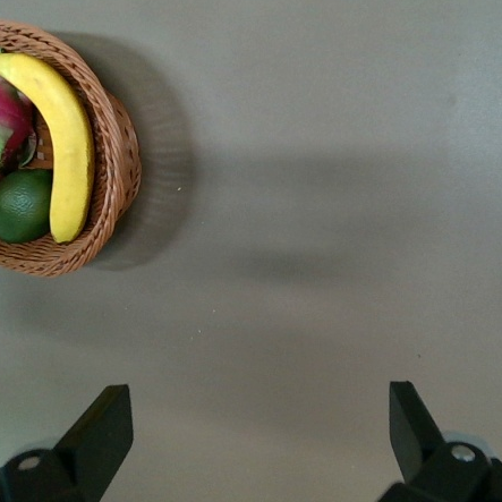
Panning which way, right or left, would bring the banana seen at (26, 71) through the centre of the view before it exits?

left

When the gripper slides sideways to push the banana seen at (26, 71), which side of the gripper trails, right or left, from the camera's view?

right

